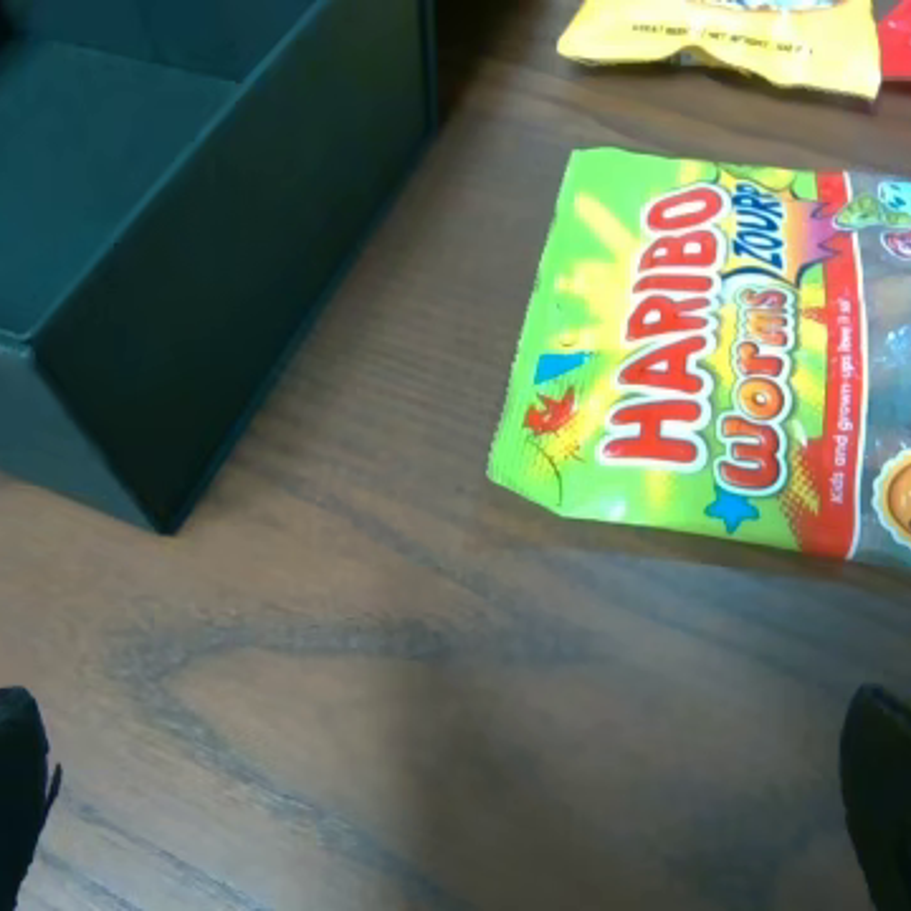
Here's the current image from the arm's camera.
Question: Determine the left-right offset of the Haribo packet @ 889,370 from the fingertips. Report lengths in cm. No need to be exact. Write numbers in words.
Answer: Twelve centimetres to the right

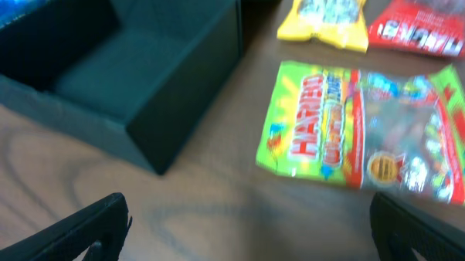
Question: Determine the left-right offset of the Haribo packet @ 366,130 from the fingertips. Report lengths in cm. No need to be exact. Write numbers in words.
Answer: Eleven centimetres to the right

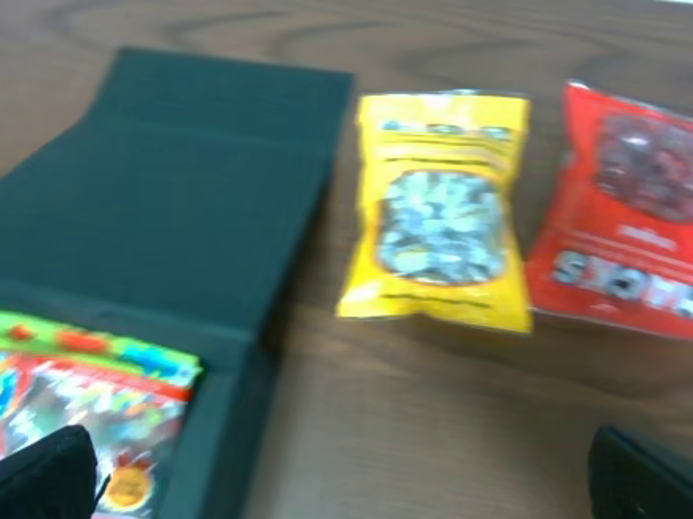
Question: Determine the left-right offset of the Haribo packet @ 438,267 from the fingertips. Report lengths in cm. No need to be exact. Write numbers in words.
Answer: Six centimetres to the right

